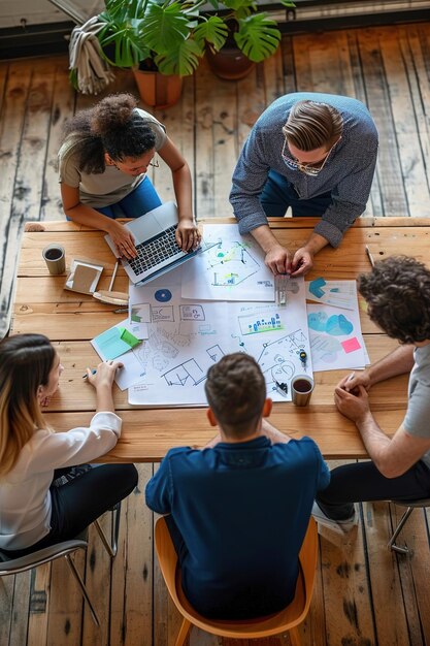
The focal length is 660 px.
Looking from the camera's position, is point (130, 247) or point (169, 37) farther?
point (169, 37)

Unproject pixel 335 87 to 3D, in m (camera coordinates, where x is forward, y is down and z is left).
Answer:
(3.82, -1.36, -0.70)

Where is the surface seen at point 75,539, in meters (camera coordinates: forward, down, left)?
(2.08, 0.68, 0.44)

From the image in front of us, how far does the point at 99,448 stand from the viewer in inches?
74.0

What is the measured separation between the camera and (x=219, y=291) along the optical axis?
2.21 metres

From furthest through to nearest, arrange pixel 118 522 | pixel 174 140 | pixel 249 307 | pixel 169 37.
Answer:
1. pixel 174 140
2. pixel 169 37
3. pixel 118 522
4. pixel 249 307

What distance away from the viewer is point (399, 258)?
1920 millimetres

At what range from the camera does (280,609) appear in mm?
1804

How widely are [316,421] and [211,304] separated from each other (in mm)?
520

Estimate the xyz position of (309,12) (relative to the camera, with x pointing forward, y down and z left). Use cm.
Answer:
(388, -181, -56)

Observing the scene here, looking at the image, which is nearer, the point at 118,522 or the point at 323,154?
the point at 323,154

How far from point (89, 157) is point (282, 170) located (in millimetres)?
695

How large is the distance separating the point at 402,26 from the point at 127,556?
3391mm

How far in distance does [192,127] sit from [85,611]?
2.53 metres

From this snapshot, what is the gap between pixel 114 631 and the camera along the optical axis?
2.39m

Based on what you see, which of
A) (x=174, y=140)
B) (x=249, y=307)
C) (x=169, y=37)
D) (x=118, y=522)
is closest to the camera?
(x=249, y=307)

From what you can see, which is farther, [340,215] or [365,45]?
[365,45]

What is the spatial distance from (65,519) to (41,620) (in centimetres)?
58

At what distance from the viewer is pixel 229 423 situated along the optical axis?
1.58m

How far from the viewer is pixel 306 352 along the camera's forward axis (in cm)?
208

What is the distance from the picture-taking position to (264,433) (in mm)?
1872

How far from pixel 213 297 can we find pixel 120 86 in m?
2.12

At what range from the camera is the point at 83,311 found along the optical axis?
218 cm
